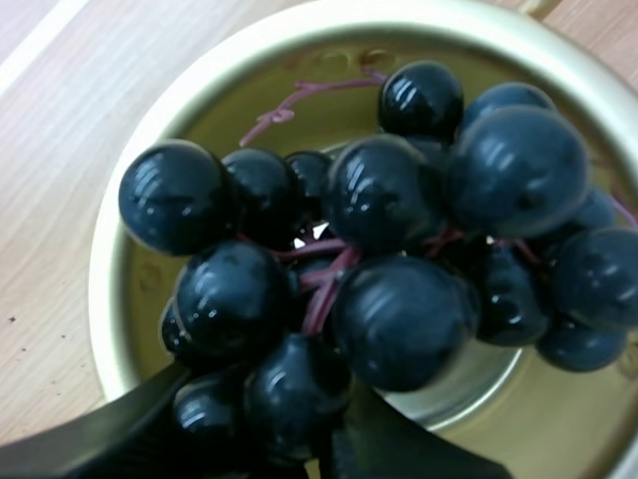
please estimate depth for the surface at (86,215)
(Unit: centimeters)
20.7 cm

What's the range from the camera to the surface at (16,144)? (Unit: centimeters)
21.8 cm

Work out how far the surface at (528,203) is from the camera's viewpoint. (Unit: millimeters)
74 mm

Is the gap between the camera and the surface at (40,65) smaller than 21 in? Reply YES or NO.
YES

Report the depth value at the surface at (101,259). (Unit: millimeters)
126 mm

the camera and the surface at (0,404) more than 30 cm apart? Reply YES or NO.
NO

